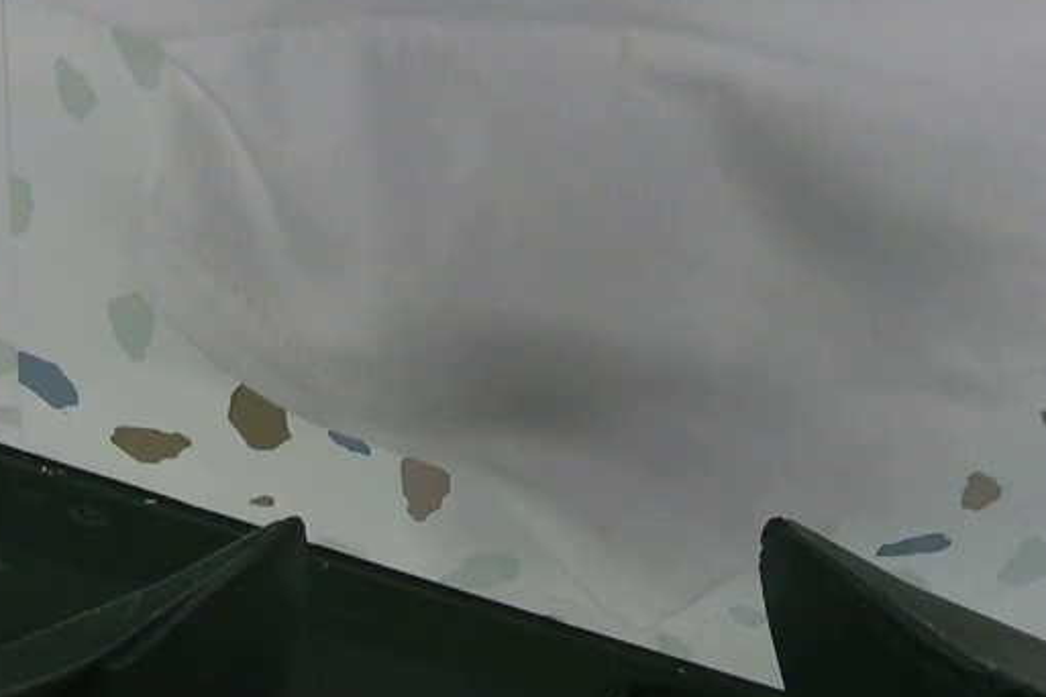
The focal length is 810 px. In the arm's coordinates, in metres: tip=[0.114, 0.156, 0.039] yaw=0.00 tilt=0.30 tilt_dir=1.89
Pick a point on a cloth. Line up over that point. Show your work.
Cloth: pixel (680, 235)
Spot straight below the gripper: (549, 433)
Gap right in the image ≈ 0.024 m
Gap up in the image ≈ 0.047 m
Image right, in the arm's axes = (cos(yaw), sin(yaw)) = (cos(0.00), sin(0.00)) = (1.000, 0.000)
Image up, in the arm's axes = (-sin(yaw), cos(yaw)) = (0.000, 1.000)
Move = gap right × image right + gap up × image up = 0.024 × (1.000, 0.000) + 0.047 × (0.000, 1.000) = (0.024, 0.047) m
Goal = tip + move = (0.114, 0.156) + (0.024, 0.047) = (0.138, 0.203) m
Distance to move = √(0.024² + 0.047²) = 0.053 m
Lined up to begin with (within 0.02 m)? 0.053 ≥ 0.02, so no
